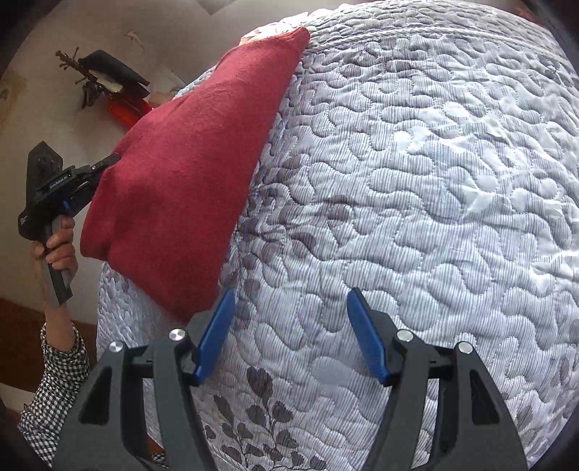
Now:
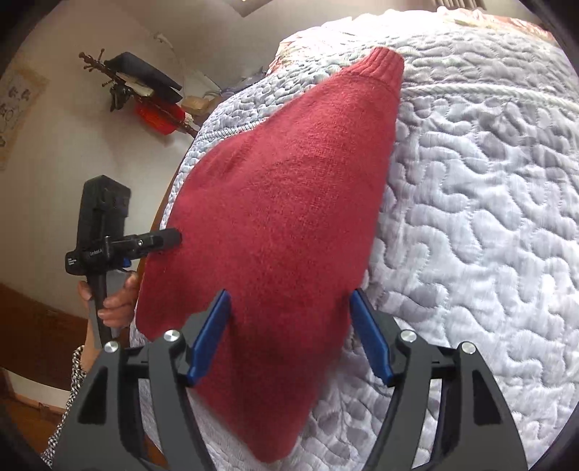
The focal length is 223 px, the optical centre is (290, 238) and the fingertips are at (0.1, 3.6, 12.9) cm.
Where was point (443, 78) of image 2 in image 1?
[325, 40]
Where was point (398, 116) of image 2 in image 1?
[292, 71]
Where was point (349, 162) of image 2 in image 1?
[248, 97]
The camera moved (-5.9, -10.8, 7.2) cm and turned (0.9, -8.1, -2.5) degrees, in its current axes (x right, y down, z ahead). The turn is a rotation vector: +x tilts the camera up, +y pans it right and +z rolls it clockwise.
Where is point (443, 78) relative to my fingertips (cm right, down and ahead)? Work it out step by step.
Match in image 1: (325, 40)
Lens distortion: too large to triangulate
Depth by eye ≈ 12.7 cm
Right of the camera ≈ 14.0 cm
Down from the camera ≈ -14.7 cm
From the fingertips = (right, down, depth) - fingertips = (14.0, -14.7, 12.7) - (0.1, 3.6, 12.9) = (13.9, -18.3, -0.2) cm
Would closing now pinch that exact spot? no
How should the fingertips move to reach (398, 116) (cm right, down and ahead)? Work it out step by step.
Match in image 1: (292, 71)
Lens distortion: too large to triangulate
Depth by eye ≈ 17.5 cm
Right of the camera ≈ 10.5 cm
Down from the camera ≈ -11.9 cm
From the fingertips = (right, down, depth) - fingertips = (10.5, -11.9, 17.5) - (0.1, 3.6, 12.9) = (10.4, -15.5, 4.6) cm
Would closing now pinch that exact spot? no
